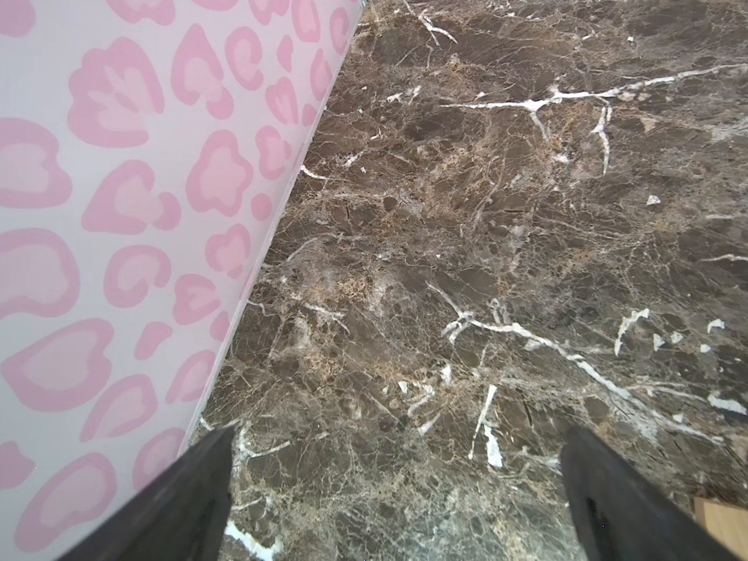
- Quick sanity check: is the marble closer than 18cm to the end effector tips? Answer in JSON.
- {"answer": false}
